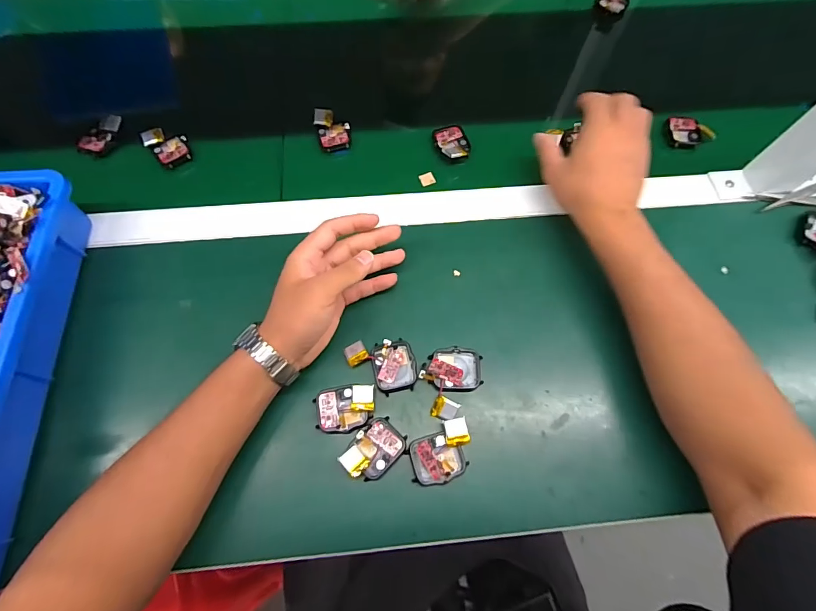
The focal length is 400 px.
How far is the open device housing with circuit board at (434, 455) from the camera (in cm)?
33.7
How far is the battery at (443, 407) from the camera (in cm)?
35.2
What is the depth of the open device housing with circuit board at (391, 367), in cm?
36.8
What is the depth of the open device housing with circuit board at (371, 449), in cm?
33.5
